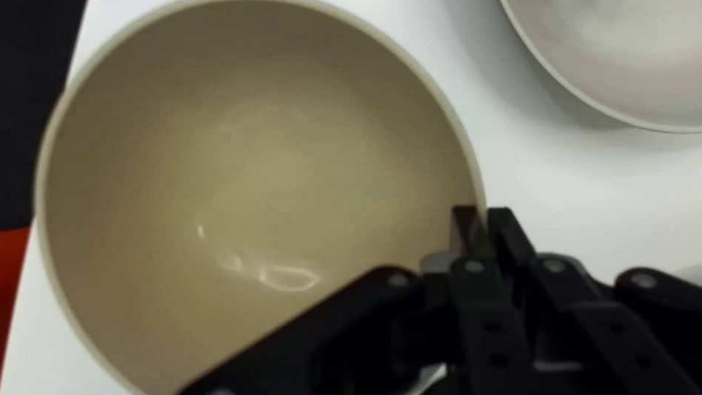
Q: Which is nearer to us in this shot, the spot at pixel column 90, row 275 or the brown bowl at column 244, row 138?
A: The spot at pixel column 90, row 275
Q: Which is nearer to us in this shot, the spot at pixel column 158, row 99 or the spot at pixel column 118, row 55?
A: The spot at pixel column 118, row 55
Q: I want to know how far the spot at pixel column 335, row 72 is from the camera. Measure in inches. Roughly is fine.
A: 8 inches
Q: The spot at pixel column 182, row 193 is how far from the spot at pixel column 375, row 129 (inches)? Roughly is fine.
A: 3 inches
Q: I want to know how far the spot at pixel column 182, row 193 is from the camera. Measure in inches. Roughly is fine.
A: 9 inches
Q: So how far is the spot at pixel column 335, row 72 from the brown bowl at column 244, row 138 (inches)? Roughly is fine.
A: 2 inches
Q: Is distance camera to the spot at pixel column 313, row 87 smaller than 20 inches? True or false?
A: True
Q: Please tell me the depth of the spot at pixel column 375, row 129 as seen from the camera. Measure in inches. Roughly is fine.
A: 9 inches
